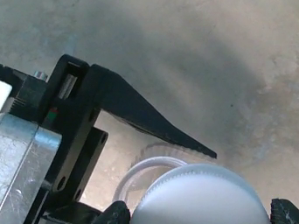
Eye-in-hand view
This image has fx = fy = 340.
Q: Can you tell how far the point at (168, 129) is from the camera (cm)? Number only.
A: 19.3
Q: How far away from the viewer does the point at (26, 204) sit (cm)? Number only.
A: 12.6
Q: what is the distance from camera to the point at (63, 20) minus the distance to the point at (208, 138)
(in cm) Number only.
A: 5.8
